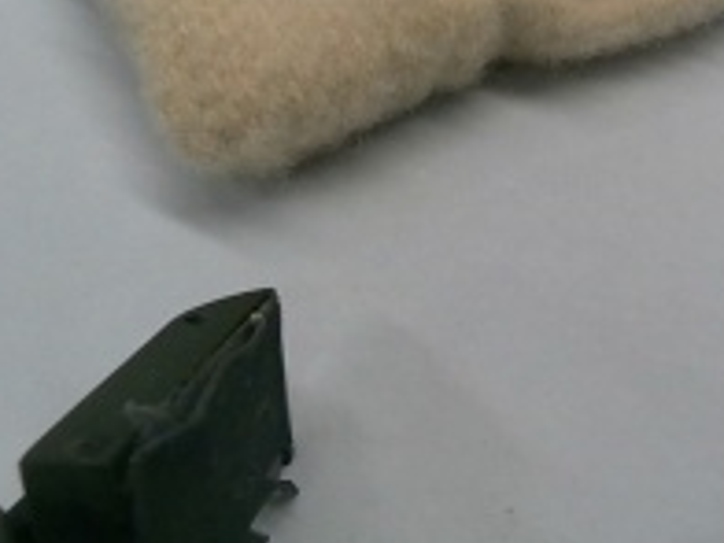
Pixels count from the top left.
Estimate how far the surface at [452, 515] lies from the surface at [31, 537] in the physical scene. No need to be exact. approx. 2 in
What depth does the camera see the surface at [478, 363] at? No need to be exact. approx. 4 in
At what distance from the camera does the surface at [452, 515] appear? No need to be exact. approx. 4 in
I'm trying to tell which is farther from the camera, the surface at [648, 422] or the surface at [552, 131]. the surface at [552, 131]
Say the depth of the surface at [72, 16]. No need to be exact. approx. 6 in
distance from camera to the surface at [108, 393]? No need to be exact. approx. 3 in
